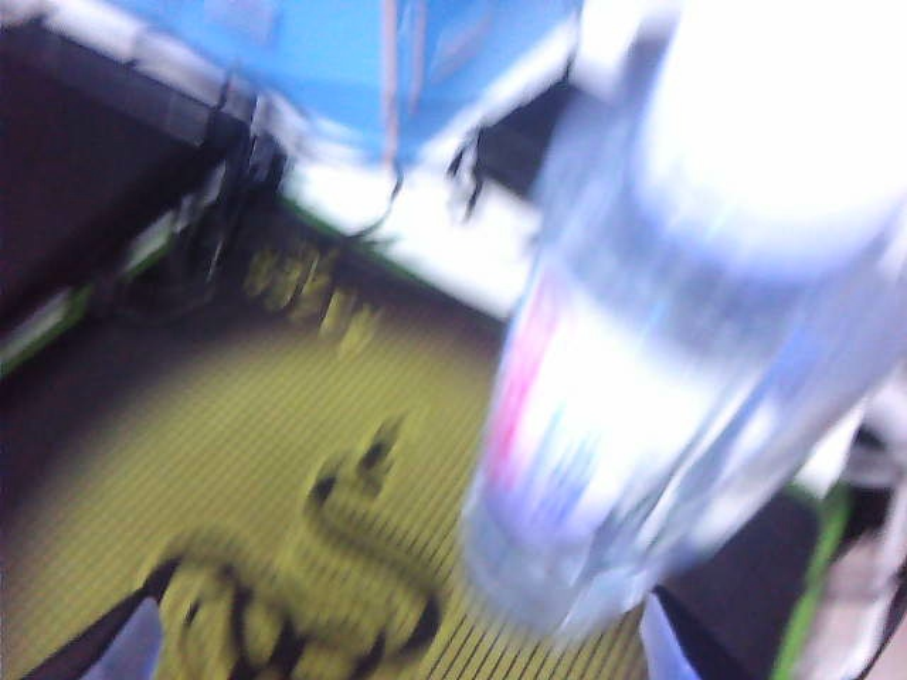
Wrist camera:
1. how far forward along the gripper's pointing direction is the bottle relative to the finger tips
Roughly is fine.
1 cm
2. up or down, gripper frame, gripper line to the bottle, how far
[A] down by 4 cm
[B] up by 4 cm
B
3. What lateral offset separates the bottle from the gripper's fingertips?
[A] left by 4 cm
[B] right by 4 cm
B
